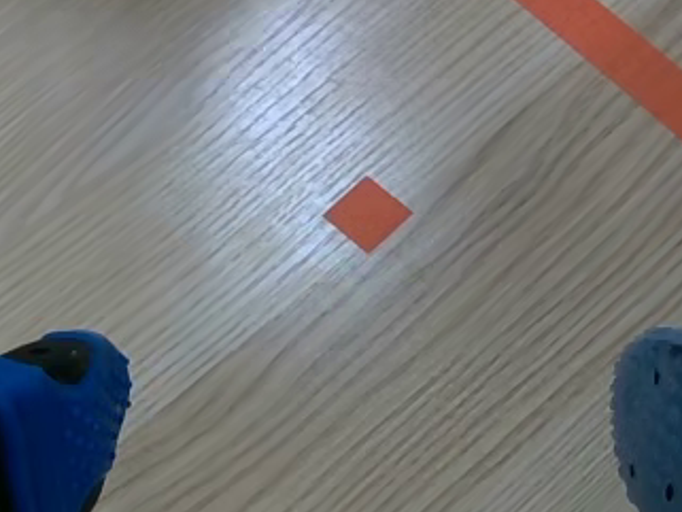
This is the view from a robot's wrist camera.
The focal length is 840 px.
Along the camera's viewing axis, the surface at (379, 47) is 0.285 m out.
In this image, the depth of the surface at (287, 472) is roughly 0.235 m.
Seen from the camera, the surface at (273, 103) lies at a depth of 0.279 m.
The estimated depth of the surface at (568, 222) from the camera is 0.261 m.
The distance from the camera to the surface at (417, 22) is 0.289 m.
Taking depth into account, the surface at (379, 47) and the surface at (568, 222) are 0.085 m apart.
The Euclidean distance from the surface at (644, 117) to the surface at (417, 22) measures 0.080 m.
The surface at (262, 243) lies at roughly 0.261 m from the camera.
